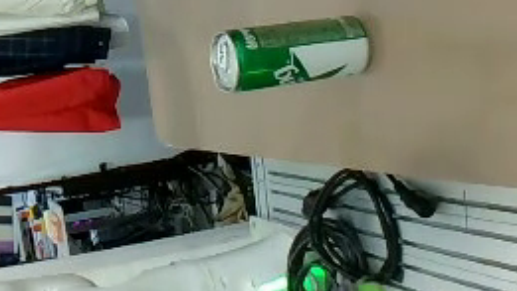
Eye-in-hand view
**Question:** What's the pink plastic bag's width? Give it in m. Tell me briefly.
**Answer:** I can't see the pink plastic bag here.

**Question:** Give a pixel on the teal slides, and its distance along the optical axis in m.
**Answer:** I can't tell, because I don't see any teal slides.

